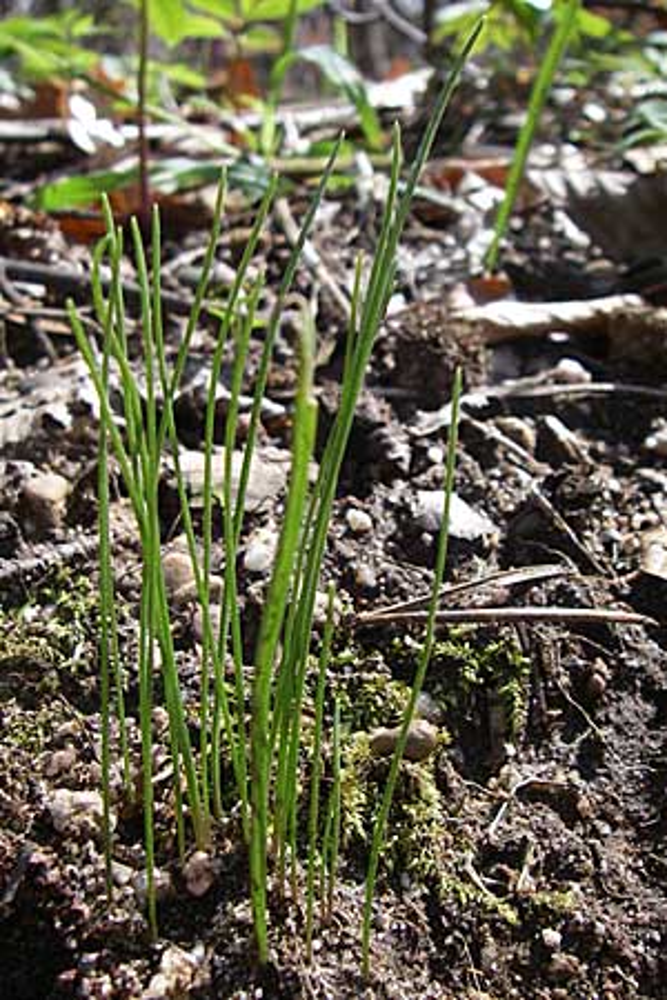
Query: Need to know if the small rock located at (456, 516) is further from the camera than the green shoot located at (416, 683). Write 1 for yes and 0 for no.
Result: 1
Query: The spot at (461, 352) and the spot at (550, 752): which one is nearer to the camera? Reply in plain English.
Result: Of the two, the spot at (461, 352) and the spot at (550, 752), the one nearest the camera is the spot at (550, 752).
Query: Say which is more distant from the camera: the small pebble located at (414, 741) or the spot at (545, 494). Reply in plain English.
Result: Comparing the spot at (545, 494) and the small pebble located at (414, 741), the more distant object is the spot at (545, 494).
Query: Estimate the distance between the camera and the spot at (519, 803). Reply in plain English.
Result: The distance from the camera to the spot at (519, 803) comes out to 36 centimeters.
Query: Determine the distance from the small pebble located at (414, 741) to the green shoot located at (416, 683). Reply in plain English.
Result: Taking depth into account, the small pebble located at (414, 741) and the green shoot located at (416, 683) are 6 centimeters apart.
